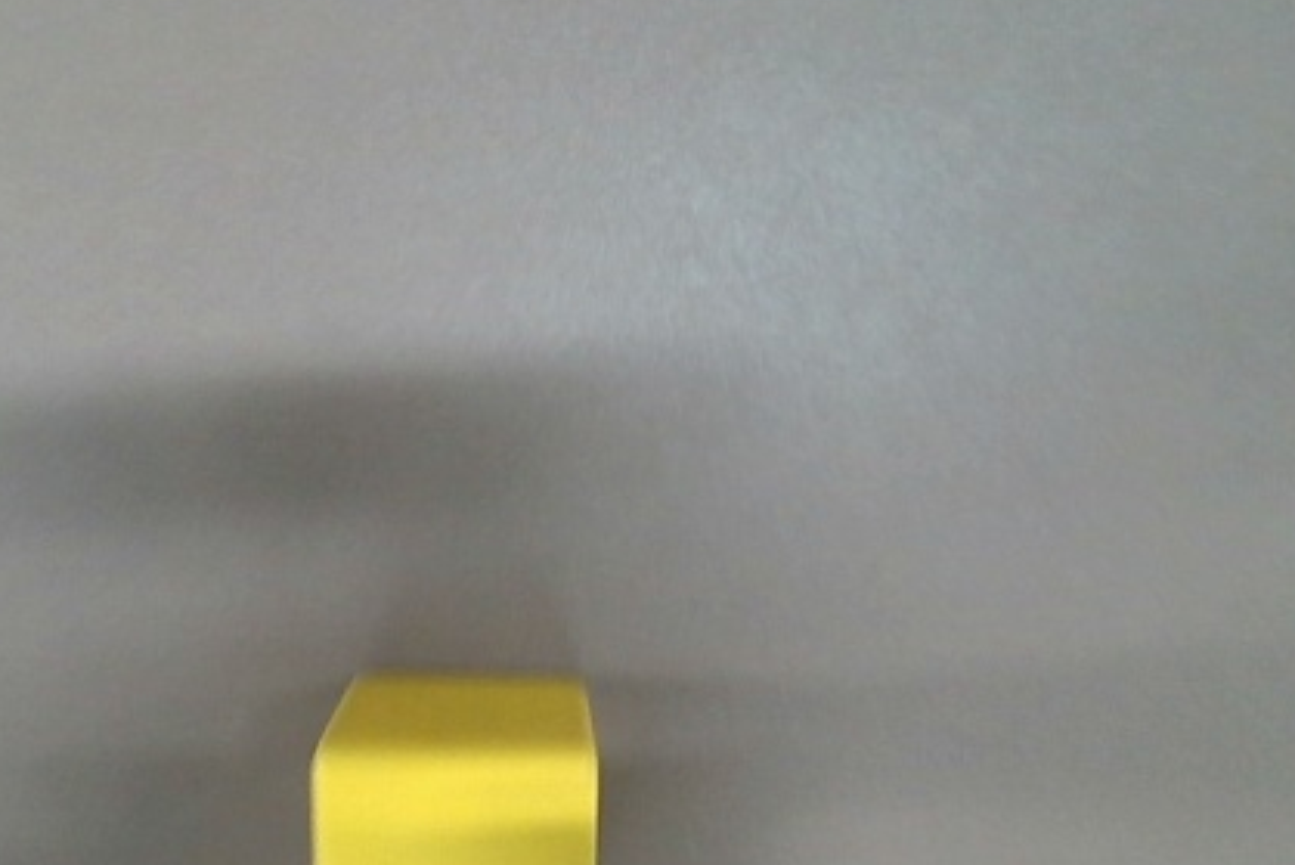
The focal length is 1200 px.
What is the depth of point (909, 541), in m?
0.247
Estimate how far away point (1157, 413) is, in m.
0.241
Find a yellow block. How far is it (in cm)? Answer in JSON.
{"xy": [456, 785], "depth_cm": 20.0}
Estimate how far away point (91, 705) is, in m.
0.260
